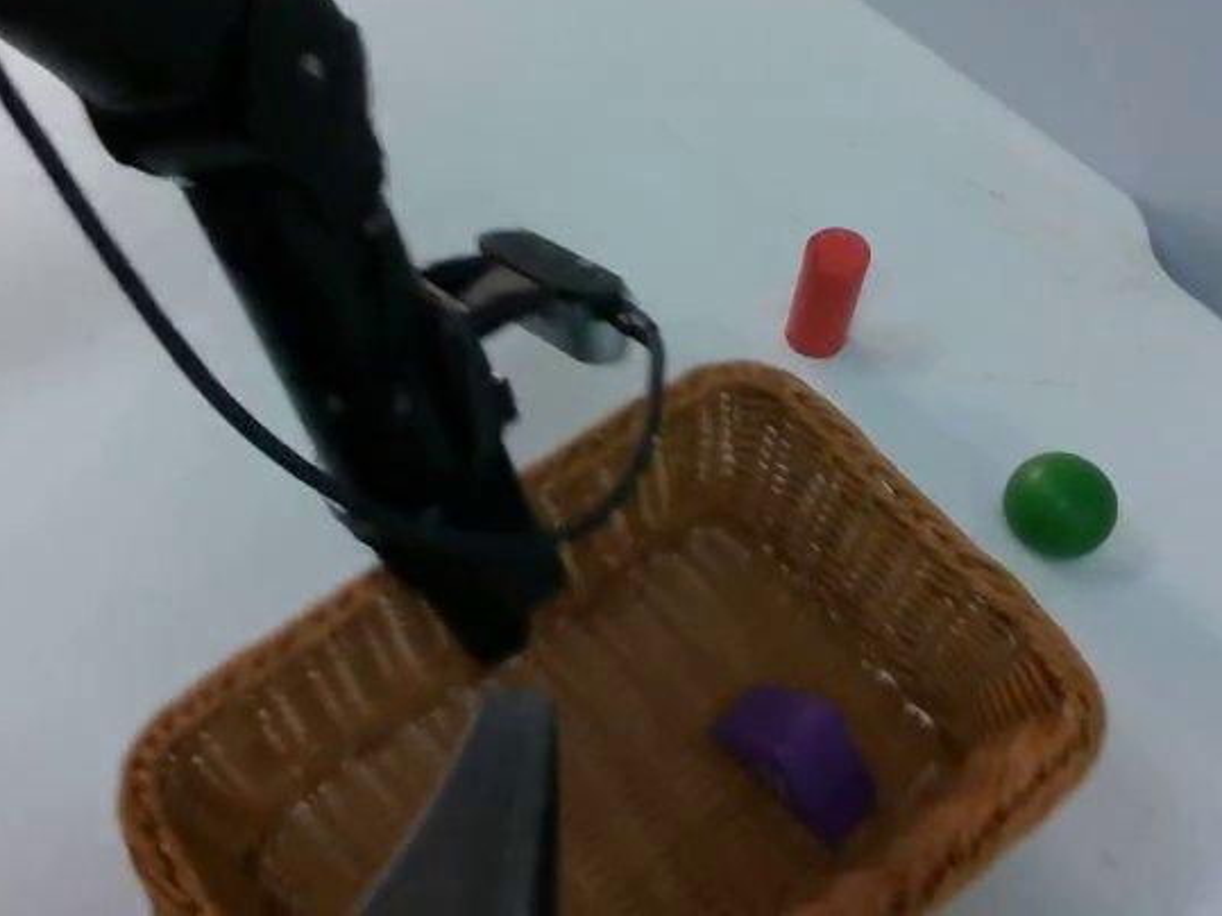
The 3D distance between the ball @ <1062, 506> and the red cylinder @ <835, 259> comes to one hundred forty-six millimetres.
